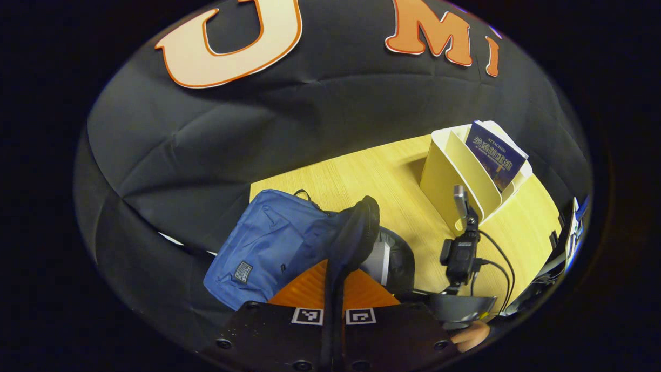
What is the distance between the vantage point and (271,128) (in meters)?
0.411

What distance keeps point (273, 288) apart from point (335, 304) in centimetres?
23.4

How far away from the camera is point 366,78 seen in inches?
13.11

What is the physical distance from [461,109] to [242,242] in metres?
0.843

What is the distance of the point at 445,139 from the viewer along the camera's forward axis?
0.374 meters

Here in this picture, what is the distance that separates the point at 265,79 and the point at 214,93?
0.121 meters

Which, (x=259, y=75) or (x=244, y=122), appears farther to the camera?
(x=244, y=122)

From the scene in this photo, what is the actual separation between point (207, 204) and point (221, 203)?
0.060 meters

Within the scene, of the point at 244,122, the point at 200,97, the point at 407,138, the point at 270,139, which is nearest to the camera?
the point at 200,97

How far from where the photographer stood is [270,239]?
0.315 meters

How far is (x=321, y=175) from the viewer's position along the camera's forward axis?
0.585 m

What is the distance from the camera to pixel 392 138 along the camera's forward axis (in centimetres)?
59.6

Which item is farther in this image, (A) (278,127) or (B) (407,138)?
(B) (407,138)

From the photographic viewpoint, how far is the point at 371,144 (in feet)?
1.984

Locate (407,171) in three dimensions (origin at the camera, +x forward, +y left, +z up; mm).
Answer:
(537, -260, 55)

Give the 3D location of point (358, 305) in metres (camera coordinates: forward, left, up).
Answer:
(0.074, -0.016, -0.075)

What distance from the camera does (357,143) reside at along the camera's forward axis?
1.890ft

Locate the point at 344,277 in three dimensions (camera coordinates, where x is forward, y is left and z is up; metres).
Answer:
(0.107, -0.010, -0.074)

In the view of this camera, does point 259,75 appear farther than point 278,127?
No

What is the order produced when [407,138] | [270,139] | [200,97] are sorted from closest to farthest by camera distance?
[200,97], [270,139], [407,138]

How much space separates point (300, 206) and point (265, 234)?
0.339 ft

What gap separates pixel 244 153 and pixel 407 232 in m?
0.518

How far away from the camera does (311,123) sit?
1.442 ft
